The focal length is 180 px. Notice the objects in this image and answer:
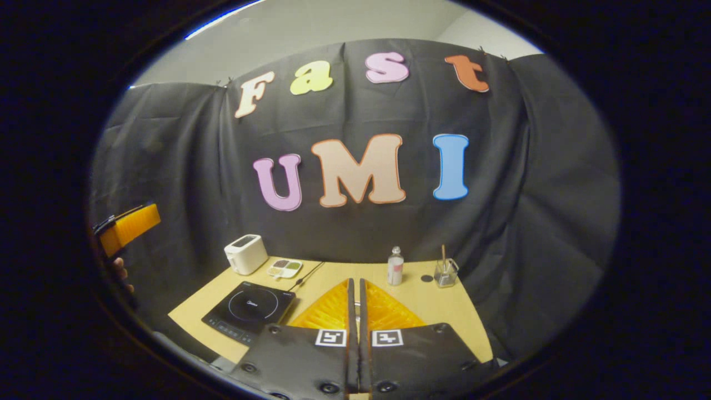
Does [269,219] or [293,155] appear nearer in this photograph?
[293,155]

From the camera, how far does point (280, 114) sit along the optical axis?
0.697 meters

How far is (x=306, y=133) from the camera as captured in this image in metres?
0.705

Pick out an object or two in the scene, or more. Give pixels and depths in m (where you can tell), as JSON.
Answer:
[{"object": "white boxy toaster", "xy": [245, 254], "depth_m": 0.697}, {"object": "light wooden worktop", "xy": [445, 311], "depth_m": 0.464}, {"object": "small dark round lid", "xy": [427, 278], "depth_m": 0.686}, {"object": "small clear bottle", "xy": [394, 266]}, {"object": "flat black induction cooktop", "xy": [249, 311], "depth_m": 0.422}]

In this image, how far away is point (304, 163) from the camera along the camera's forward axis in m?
0.750

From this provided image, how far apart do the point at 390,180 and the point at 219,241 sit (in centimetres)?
110.7

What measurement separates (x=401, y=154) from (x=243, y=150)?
0.810 meters

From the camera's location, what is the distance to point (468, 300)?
1.596 feet

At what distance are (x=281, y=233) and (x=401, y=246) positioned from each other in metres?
0.624

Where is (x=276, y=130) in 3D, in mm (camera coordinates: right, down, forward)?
(-384, -398, 723)

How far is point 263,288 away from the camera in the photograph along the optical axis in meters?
0.567

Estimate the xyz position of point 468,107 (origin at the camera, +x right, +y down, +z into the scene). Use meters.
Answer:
(0.491, -0.481, 0.554)

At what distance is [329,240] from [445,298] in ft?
2.004

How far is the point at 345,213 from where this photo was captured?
2.615ft

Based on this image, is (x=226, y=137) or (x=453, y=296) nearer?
(x=453, y=296)

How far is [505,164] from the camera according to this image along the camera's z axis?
1.897ft

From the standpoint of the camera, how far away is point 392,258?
65.9cm
